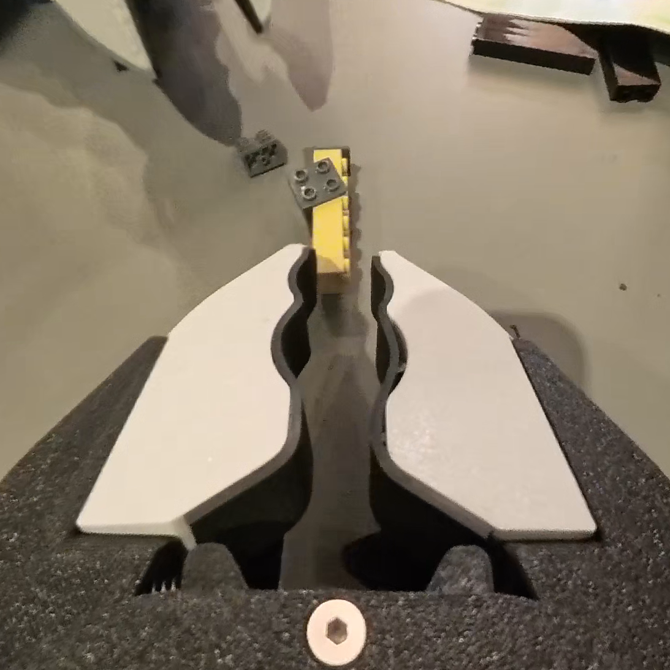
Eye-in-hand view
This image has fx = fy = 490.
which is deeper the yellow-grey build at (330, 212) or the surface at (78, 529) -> The yellow-grey build at (330, 212) is the farther one.
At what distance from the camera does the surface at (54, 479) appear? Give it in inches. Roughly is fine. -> Maybe 3 inches.
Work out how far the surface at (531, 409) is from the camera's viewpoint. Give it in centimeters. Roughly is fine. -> I'd say 8 centimeters.
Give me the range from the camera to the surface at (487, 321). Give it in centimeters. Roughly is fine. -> About 10 centimeters.
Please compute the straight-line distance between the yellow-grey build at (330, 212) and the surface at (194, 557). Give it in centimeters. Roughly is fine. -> I get 12 centimeters.
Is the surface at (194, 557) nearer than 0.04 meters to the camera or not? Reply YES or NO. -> NO
